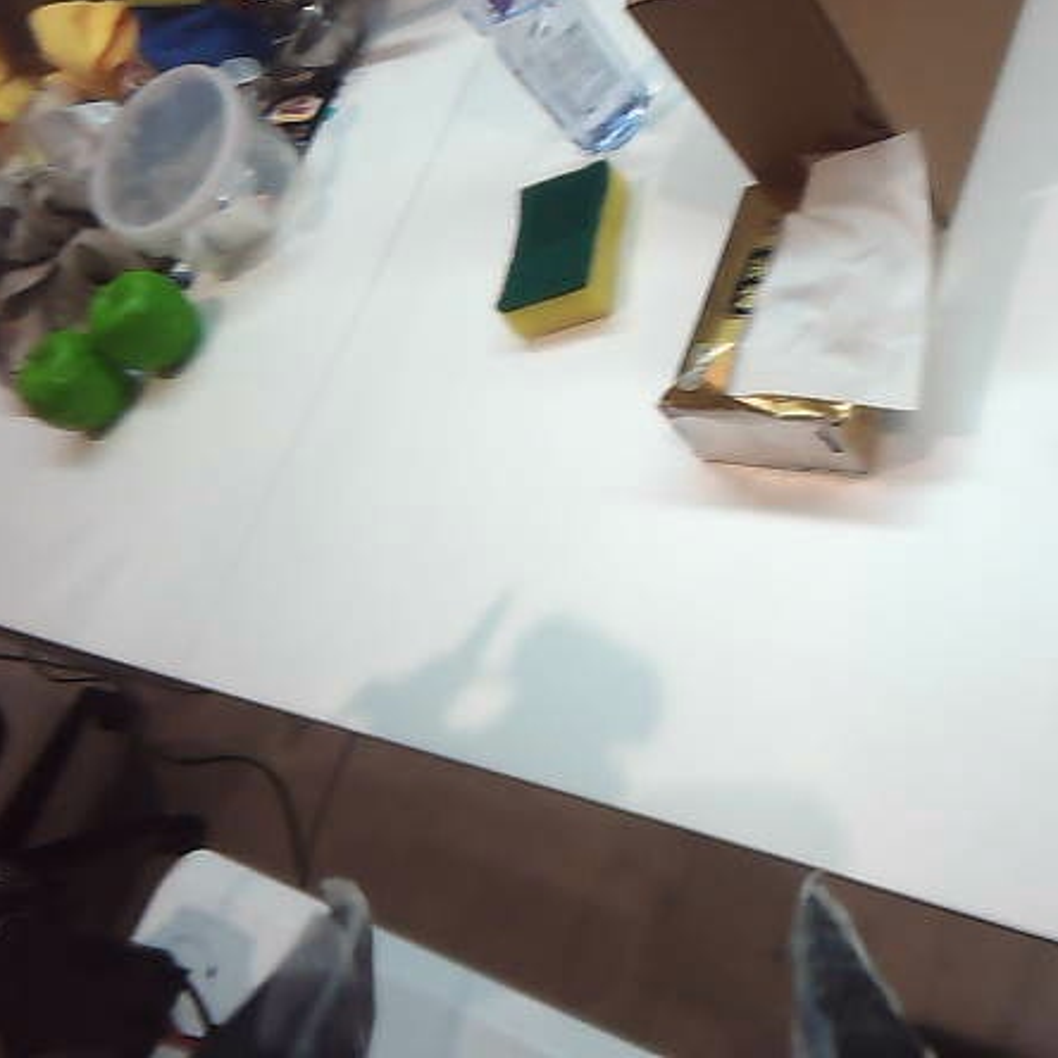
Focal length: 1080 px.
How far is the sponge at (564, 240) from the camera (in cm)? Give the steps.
Actual size: about 10.8 cm
Edge pixels: (552, 333), (573, 172)
Size in the image = sqrt((573 - 552)^2 + (333 - 172)^2) = 162 px
Depth = focal length * actual size / size in the image = 1080 * 10.8 / 162 = 72.0 cm
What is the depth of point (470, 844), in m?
1.499
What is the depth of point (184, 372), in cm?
91.2
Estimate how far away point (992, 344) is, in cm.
51.4
